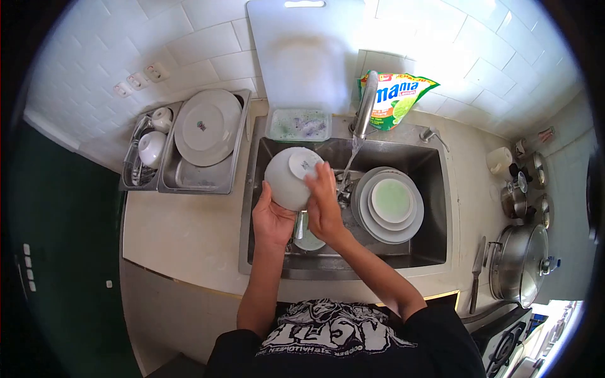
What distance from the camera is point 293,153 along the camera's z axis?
0.324m

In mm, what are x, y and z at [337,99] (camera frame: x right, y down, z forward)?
(87, -258, 482)

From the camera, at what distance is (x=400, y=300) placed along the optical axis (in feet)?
0.985

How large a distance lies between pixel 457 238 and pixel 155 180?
92.6cm

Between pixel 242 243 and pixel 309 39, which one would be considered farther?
pixel 242 243

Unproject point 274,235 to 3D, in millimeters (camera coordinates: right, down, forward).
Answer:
(-54, 72, 329)

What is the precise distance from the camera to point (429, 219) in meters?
0.550

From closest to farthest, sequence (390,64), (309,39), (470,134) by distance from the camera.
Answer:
1. (309,39)
2. (390,64)
3. (470,134)

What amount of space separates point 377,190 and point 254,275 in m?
0.422

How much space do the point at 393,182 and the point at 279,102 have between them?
0.418 m

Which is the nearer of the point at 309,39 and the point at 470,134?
the point at 309,39

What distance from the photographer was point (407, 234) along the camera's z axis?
21.48 inches

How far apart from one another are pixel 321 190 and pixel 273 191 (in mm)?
87

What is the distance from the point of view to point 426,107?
51.0cm

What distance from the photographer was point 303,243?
62.7 centimetres

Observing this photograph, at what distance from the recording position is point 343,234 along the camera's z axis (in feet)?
1.184

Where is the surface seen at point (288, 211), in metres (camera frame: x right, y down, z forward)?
(-0.032, 0.033, 0.355)

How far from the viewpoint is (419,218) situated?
1.812 ft

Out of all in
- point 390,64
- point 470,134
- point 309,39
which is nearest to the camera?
point 309,39

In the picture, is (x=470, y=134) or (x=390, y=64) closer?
(x=390, y=64)

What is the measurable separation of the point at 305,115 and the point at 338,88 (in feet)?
0.397

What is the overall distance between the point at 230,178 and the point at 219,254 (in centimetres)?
20.4

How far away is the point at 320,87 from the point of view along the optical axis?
446 mm
